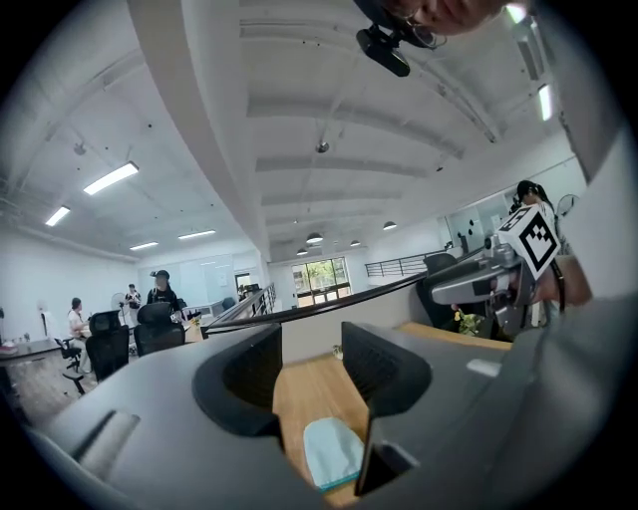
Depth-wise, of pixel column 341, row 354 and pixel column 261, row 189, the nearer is pixel column 341, row 354.
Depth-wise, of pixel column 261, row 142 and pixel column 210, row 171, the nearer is pixel column 210, row 171.
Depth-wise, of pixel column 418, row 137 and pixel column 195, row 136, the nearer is pixel column 195, row 136.
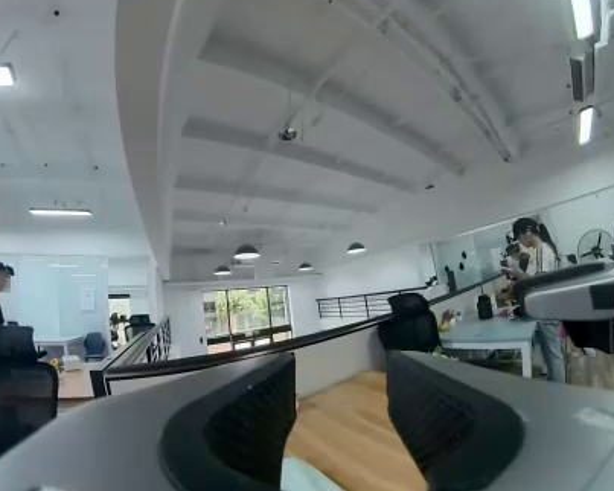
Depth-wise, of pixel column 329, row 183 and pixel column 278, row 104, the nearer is pixel column 278, row 104.
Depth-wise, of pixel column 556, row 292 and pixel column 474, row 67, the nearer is pixel column 556, row 292.
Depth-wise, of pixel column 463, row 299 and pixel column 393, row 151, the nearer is pixel column 463, row 299.
